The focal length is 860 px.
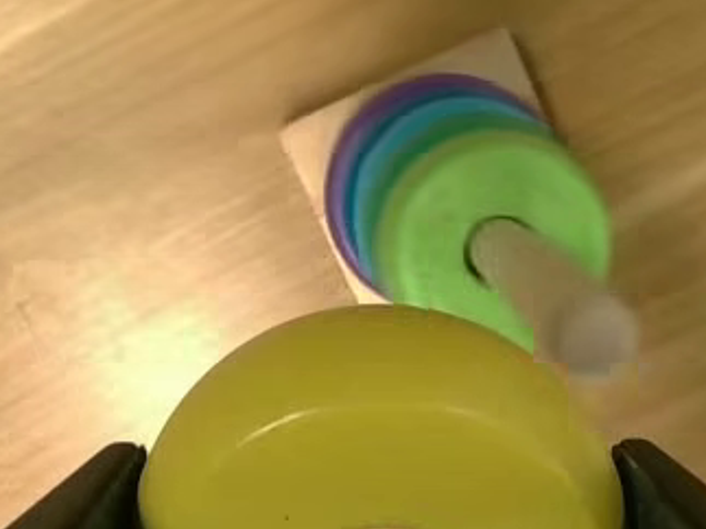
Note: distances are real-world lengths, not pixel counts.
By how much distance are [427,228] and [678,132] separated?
15.4 centimetres

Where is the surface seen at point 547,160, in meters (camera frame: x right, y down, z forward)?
(0.046, -0.024, 0.198)

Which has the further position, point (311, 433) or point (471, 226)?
point (471, 226)

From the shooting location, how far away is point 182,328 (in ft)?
1.045

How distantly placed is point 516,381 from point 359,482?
17 millimetres

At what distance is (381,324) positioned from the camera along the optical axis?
0.274ft

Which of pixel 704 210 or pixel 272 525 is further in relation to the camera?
pixel 704 210

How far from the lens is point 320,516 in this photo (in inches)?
3.01

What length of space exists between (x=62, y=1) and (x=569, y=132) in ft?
0.609

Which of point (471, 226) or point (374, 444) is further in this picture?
point (471, 226)

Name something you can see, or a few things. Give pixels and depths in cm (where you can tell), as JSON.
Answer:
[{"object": "bare peg", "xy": [545, 287], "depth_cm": 14.0}, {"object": "purple ring", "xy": [333, 191]}, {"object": "green ring", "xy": [425, 213]}, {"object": "yellow ring", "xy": [381, 396]}]

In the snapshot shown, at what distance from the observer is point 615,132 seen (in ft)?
1.006

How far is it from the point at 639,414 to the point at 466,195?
0.175m

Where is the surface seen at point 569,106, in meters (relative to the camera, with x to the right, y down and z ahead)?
(0.078, -0.057, 0.304)

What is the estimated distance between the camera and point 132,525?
0.289 ft

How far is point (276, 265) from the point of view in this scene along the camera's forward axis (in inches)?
12.37

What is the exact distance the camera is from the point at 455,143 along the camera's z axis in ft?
0.661

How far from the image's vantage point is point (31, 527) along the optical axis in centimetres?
7.1
